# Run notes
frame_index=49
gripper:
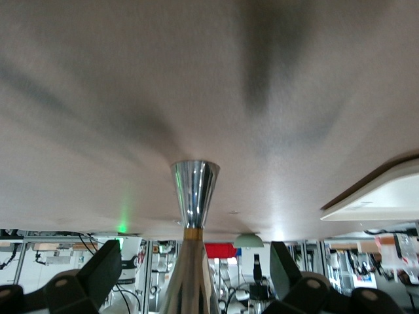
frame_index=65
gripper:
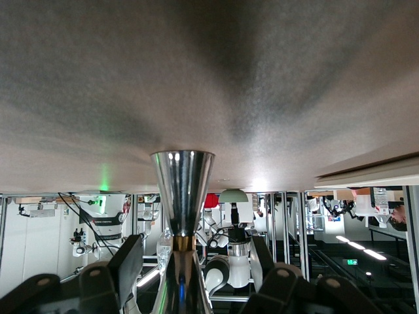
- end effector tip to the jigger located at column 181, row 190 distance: 5.0 cm
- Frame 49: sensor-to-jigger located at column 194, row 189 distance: 19.4 cm
